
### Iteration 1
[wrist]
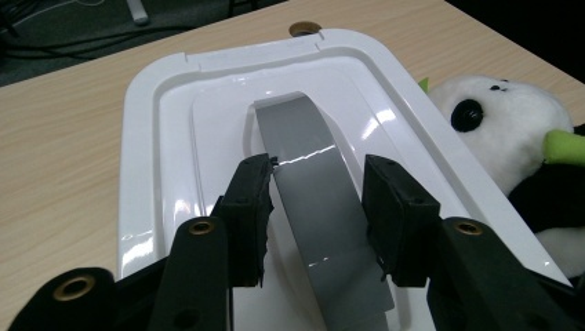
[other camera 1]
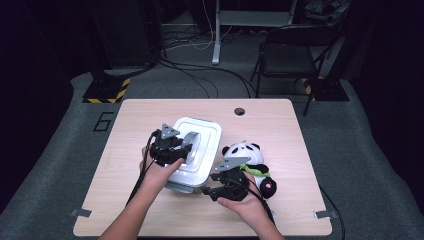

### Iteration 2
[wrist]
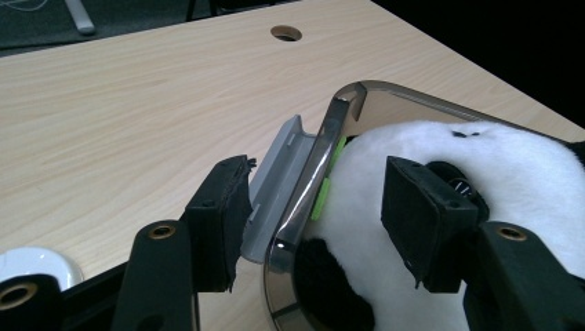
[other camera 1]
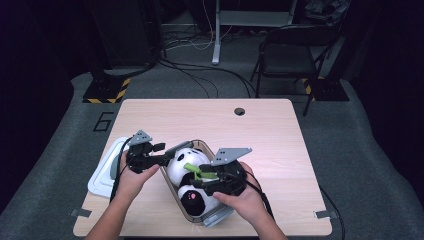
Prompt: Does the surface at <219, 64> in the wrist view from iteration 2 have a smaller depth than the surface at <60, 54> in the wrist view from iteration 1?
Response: yes

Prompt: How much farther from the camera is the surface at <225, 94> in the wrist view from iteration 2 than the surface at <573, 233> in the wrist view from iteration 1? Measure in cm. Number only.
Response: 17.1

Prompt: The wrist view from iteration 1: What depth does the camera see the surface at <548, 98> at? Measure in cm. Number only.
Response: 20.4

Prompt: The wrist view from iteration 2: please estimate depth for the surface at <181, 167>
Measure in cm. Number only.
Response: 28.1

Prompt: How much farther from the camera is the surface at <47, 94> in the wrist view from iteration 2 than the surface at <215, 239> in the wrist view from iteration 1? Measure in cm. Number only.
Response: 24.6

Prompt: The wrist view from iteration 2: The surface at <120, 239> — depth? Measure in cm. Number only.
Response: 23.0

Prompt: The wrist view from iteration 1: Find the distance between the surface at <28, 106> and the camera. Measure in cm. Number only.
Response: 34.2

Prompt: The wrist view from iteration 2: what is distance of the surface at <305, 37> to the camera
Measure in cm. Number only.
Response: 46.8

